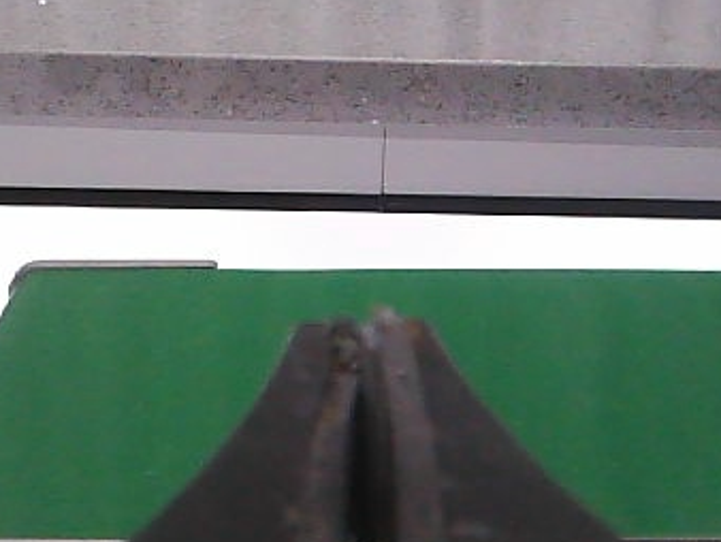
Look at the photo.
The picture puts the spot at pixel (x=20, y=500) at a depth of 30.1 centimetres.
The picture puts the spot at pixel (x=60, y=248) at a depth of 58.1 centimetres.
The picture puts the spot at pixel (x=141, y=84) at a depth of 60.0 centimetres.
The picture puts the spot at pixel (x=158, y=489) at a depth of 30.7 centimetres.
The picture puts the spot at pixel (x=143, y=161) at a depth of 62.7 centimetres.
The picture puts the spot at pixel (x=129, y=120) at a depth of 61.3 centimetres.
